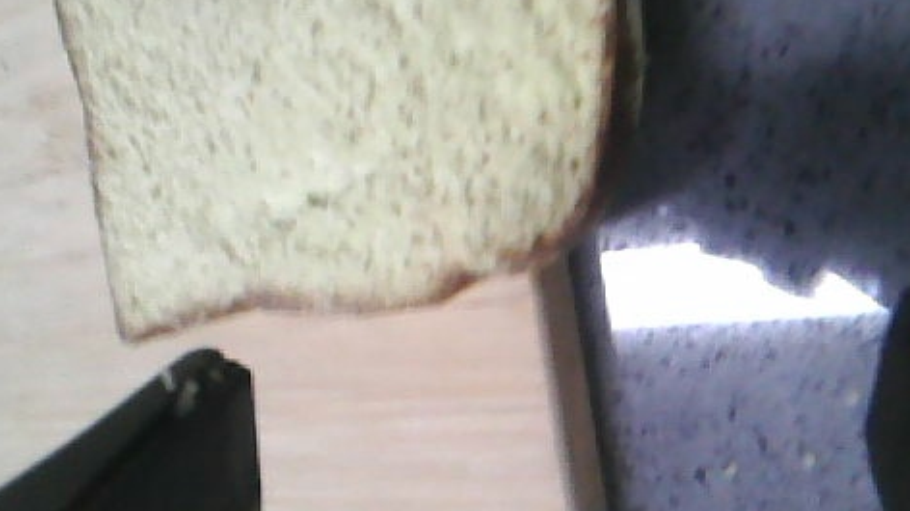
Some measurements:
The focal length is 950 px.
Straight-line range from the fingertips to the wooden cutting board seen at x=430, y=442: 0.110m.
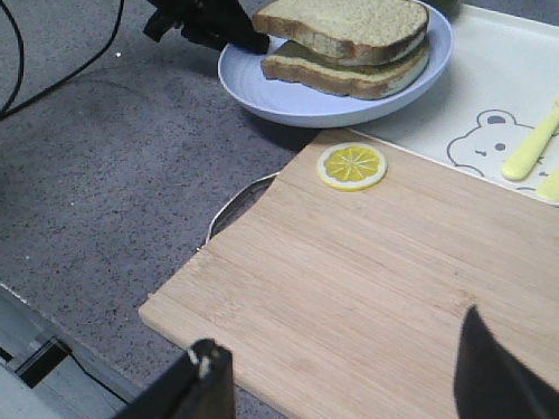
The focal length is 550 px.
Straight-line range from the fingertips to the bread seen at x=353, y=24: 0.440m.
